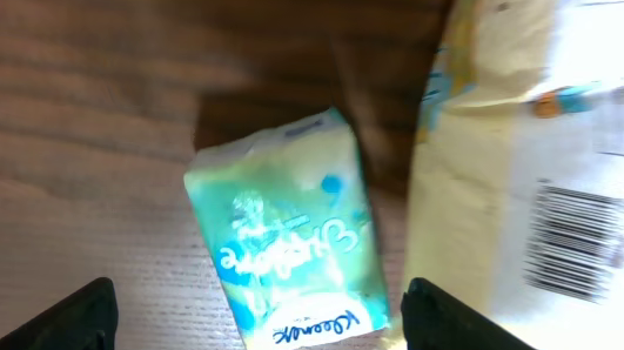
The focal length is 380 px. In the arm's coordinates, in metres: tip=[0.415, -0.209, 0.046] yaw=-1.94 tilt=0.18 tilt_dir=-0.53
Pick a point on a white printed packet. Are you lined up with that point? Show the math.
White printed packet: at (521, 184)
Where the gripper would land: (252, 276)
Gap right in the picture ≈ 0.067 m
Gap up in the picture ≈ 0.029 m
Picture right, in the arm's axes = (cos(yaw), sin(yaw)) = (cos(-1.94), sin(-1.94)) = (-0.361, -0.933)
Picture up, in the arm's axes = (-sin(yaw), cos(yaw)) = (0.933, -0.361)
Move = gap right * picture right + gap up * picture up = 0.067 * (-0.361, -0.933) + 0.029 * (0.933, -0.361) = (0.003, -0.073) m
Target = tip + move = (0.415, -0.209) + (0.003, -0.073) = (0.418, -0.282) m
Length of the move = sqrt(0.003^2 + (-0.073)^2) = 0.073 m
Lined up (within 0.02 m)? 0.073 >= 0.02, so no
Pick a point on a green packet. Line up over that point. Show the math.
Green packet: at (275, 188)
Where the gripper would land: (252, 276)
Gap right in the picture ≈ 0.005 m
Gap up in the picture ≈ 0.026 m
Picture right, in the arm's axes = (cos(yaw), sin(yaw)) = (cos(-1.94), sin(-1.94)) = (-0.361, -0.933)
Picture up, in the arm's axes = (-sin(yaw), cos(yaw)) = (0.933, -0.361)
Move = gap right * picture right + gap up * picture up = 0.005 * (-0.361, -0.933) + 0.026 * (0.933, -0.361) = (0.022, -0.014) m
Target = tip + move = (0.415, -0.209) + (0.022, -0.014) = (0.437, -0.223) m
Length of the move = sqrt(0.022^2 + (-0.014)^2) = 0.026 m
Lined up before the move (within 0.02 m)? 0.026 >= 0.02, so no
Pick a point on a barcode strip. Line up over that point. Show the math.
Barcode strip: at (578, 222)
Where the gripper would land: (252, 276)
Gap right in the picture ≈ 0.077 m
Gap up in the picture ≈ 0.021 m
Picture right, in the arm's axes = (cos(yaw), sin(yaw)) = (cos(-1.94), sin(-1.94)) = (-0.361, -0.933)
Picture up, in the arm's axes = (-sin(yaw), cos(yaw)) = (0.933, -0.361)
Move = gap right * picture right + gap up * picture up = 0.077 * (-0.361, -0.933) + 0.021 * (0.933, -0.361) = (-0.008, -0.079) m
Target = tip + move = (0.415, -0.209) + (-0.008, -0.079) = (0.407, -0.288) m
Length of the move = sqrt((-0.008)^2 + (-0.079)^2) = 0.079 m
Lined up before the move (within 0.02 m)? 0.079 >= 0.02, so no
